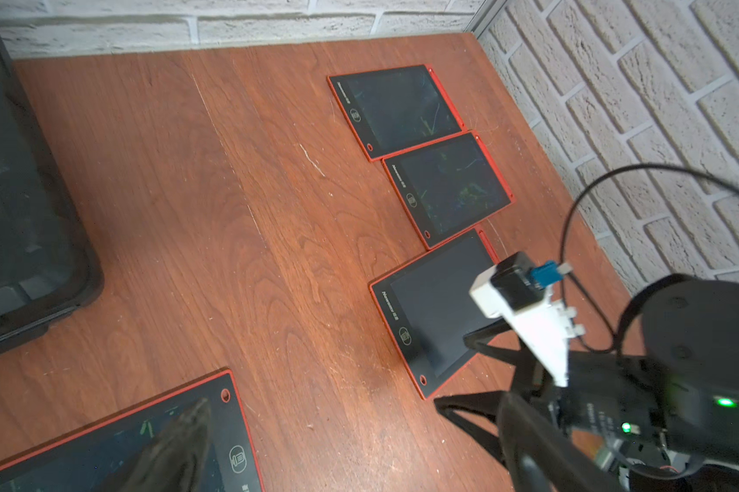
How far forward of the tool tip is the writing tablet at 435,304, along the tool axis (centimetres)? Return JSON. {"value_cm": 24.4}
Find the left/right offset of the writing tablet at 435,304 relative to the tips of the gripper. Use centimetres. Return JSON. Positive means right. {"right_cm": 10.0}
